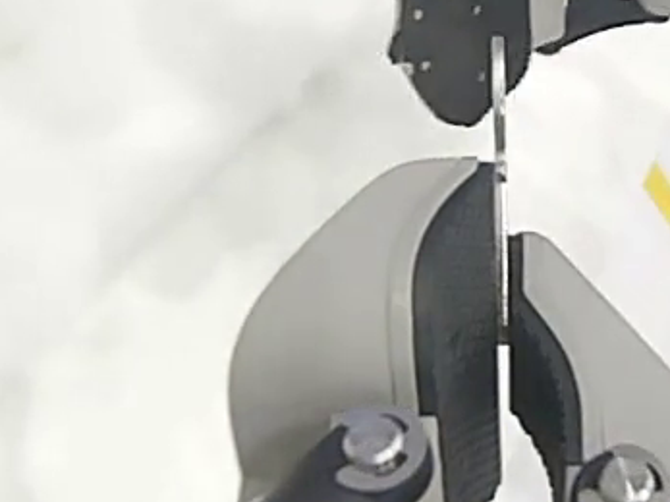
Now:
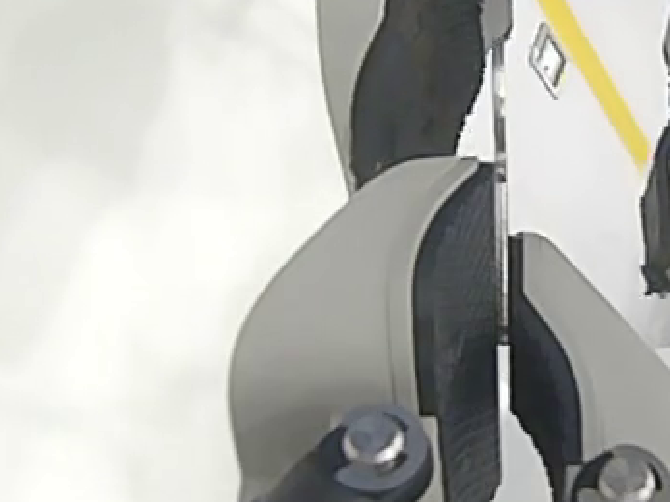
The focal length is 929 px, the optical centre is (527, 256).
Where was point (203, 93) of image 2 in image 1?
hidden
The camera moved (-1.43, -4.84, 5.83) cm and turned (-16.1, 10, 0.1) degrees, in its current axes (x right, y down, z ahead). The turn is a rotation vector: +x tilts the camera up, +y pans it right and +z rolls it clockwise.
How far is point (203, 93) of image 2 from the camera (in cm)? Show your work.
In image 1: hidden, so can't triangulate
Depth: about 33.0 cm
